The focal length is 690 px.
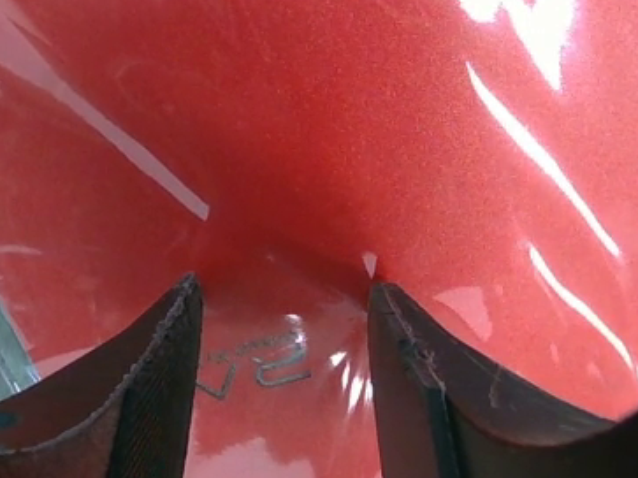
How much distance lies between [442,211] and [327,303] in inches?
1.30

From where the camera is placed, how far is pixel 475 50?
130mm

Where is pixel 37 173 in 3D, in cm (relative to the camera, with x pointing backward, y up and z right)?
(-14.3, 1.4, -5.9)

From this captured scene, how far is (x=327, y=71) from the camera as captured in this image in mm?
133

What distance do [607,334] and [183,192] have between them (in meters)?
0.10

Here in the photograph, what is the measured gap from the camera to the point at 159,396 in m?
0.10

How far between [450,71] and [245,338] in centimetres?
7.5

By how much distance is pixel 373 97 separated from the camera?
0.14 meters

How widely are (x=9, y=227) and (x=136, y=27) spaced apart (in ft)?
0.17

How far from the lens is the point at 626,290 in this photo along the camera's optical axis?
0.15m

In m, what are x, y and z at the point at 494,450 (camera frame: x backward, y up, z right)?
(-0.062, -0.019, 0.016)

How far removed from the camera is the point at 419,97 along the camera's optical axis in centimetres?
13.5

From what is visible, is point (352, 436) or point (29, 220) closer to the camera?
point (29, 220)

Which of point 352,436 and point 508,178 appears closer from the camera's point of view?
point 508,178

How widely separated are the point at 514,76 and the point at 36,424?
0.340ft

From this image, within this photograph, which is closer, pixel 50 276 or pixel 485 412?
pixel 485 412

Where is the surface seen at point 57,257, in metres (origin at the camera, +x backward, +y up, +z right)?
(-0.151, -0.004, -0.058)

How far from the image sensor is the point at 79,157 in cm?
14.2

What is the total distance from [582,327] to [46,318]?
0.400 ft

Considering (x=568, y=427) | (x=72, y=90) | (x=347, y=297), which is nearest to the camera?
(x=568, y=427)

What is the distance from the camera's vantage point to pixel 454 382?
9.2cm

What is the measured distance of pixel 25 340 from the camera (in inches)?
6.32

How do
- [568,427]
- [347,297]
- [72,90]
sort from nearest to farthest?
[568,427] → [72,90] → [347,297]
